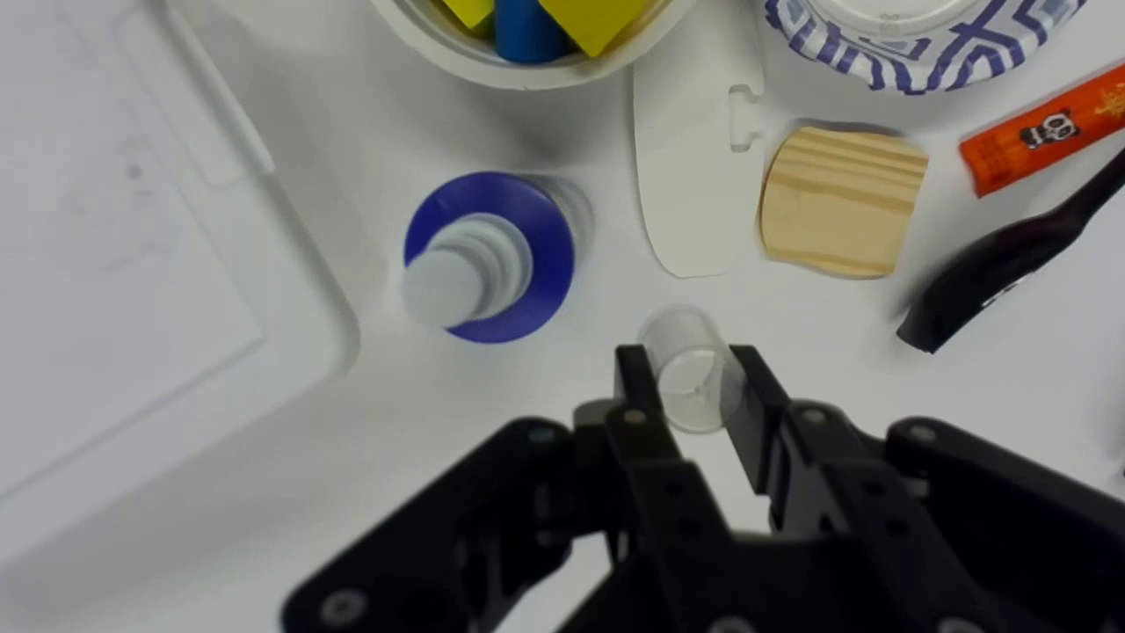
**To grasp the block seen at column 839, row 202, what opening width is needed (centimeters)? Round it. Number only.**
7

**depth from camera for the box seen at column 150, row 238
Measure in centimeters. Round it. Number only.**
22

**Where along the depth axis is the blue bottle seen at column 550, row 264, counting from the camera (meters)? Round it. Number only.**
0.19

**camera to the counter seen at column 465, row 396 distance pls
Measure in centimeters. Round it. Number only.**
35

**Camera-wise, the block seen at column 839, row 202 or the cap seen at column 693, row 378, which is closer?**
cap

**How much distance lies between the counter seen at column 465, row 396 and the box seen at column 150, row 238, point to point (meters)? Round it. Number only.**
0.17

